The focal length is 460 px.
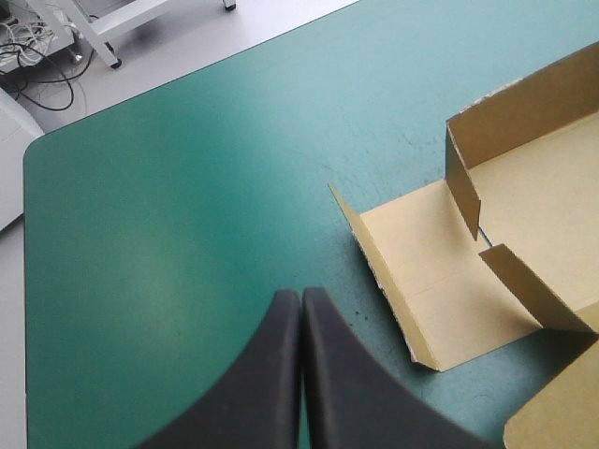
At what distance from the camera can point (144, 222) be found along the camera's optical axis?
0.575 metres

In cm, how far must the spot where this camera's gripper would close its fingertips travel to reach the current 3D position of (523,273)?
30.7

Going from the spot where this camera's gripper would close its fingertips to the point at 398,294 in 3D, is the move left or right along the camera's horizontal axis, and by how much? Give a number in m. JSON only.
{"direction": "right", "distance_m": 0.097}

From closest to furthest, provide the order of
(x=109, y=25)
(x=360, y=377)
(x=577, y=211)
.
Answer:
(x=360, y=377) → (x=577, y=211) → (x=109, y=25)

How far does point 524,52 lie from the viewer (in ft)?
1.902

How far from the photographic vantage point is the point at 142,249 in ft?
1.826

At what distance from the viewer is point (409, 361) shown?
0.437 meters

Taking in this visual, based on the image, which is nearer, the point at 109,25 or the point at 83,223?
the point at 83,223

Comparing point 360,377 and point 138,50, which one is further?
point 138,50

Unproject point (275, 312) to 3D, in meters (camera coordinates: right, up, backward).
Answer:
(-0.004, -0.024, -0.101)

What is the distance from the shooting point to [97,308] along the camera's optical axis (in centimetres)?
53.0

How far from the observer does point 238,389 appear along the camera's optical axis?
74 millimetres

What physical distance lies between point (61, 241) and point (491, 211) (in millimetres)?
509

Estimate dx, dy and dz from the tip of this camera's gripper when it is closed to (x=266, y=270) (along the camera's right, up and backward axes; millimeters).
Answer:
(-34, -45, -390)

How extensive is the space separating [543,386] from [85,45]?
224.1cm

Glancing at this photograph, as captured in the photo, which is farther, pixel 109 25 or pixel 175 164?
pixel 109 25

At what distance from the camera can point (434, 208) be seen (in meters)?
0.496

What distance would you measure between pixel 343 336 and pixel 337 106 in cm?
53.3

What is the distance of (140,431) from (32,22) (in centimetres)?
203.1

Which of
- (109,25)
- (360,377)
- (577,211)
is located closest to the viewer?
(360,377)

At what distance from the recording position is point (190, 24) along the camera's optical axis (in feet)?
6.665

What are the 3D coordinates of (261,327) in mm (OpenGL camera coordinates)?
(-7, -26, -95)

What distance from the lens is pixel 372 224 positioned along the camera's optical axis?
0.503 m

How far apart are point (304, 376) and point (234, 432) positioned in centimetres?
4.4

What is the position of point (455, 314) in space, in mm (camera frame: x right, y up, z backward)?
(151, -108, -441)

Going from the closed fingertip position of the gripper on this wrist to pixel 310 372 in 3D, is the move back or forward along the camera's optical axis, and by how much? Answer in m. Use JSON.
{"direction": "back", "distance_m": 0.028}

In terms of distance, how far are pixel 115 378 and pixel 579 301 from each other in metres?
0.457
